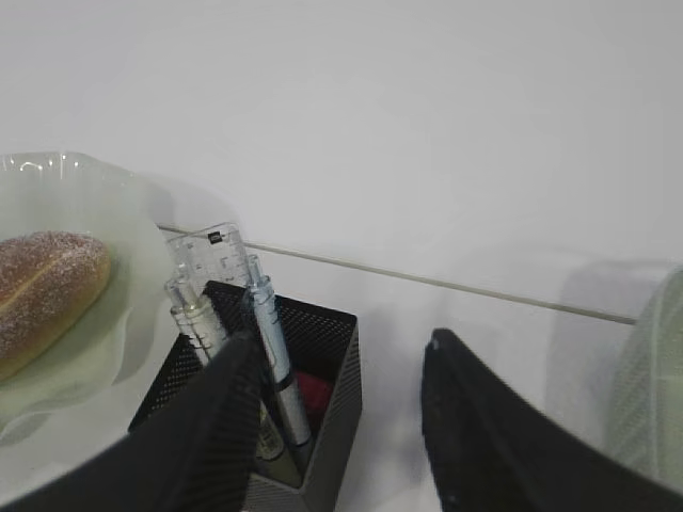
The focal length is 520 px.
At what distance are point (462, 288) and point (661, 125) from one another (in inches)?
9.21

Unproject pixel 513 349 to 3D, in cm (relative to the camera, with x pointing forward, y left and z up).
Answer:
(32.9, -10.6, -7.1)

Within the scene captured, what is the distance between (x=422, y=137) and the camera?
1.467 ft

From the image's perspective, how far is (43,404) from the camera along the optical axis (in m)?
0.277

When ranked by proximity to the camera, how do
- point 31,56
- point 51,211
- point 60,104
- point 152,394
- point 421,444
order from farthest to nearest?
1. point 31,56
2. point 60,104
3. point 51,211
4. point 421,444
5. point 152,394

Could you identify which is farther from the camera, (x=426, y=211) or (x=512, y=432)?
(x=426, y=211)

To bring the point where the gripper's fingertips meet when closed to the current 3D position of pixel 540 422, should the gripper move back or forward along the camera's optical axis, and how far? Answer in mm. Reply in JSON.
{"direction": "back", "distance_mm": 41}

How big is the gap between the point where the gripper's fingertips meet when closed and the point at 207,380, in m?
0.035

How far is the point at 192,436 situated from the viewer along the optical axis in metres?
0.077

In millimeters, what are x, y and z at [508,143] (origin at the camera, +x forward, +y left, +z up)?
(436, -137, 76)

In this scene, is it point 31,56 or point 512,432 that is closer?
point 512,432

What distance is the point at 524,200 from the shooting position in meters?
0.400

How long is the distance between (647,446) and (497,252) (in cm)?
18.0

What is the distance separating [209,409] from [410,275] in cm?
28.9

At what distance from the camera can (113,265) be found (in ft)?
1.210

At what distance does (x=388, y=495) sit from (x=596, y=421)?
0.409 feet

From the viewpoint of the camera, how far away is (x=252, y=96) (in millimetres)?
494

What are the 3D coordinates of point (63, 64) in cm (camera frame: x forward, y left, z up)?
(54.0, 28.7, 17.5)

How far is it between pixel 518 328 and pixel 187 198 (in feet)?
0.873

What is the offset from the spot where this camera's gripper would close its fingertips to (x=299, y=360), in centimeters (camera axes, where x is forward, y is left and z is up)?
(15.3, 2.2, -4.0)

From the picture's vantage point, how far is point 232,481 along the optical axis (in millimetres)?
95

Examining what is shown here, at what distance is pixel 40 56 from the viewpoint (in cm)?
55.2

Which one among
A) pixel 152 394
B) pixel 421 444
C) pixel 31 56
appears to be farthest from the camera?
pixel 31 56

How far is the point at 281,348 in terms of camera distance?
0.232 m

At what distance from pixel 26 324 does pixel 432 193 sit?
286mm

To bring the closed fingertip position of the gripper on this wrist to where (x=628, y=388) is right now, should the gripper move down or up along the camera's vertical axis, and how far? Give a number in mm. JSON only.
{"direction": "down", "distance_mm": 47}

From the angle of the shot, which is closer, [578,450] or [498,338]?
[578,450]
